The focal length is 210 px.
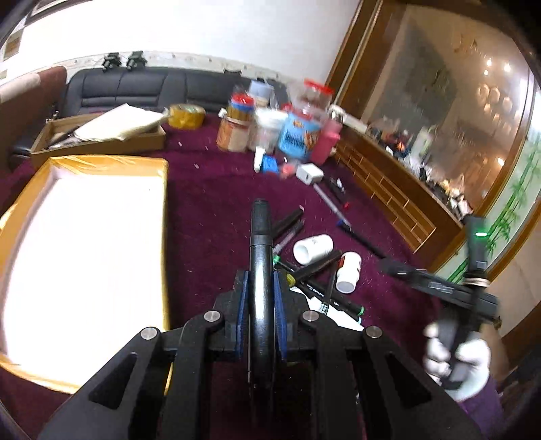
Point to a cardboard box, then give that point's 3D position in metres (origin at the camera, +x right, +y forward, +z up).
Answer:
[107, 147], at (-0.292, 0.301, 0.144)

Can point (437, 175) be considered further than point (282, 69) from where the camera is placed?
No

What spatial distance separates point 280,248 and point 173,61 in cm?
167.9

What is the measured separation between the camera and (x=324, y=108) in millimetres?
470

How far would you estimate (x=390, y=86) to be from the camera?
108.7 centimetres

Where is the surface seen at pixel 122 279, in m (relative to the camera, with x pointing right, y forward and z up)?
(-0.146, 0.182, -0.060)

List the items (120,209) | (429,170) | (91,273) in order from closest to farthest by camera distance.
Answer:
1. (91,273)
2. (120,209)
3. (429,170)

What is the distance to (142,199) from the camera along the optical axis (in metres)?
0.27

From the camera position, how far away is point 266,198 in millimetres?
384

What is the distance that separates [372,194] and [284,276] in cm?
114.8

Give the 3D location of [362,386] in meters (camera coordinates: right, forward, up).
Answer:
(0.036, 0.049, -0.057)

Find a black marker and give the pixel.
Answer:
(259, 237)

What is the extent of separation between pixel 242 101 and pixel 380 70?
150.6cm

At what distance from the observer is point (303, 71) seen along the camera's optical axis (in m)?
1.49

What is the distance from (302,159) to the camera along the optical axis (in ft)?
1.75

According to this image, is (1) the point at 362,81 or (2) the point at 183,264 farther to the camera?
(1) the point at 362,81

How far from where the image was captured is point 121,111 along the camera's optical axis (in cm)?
39.5

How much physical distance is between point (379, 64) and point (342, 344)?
1848 mm

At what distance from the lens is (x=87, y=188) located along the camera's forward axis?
24.3 centimetres
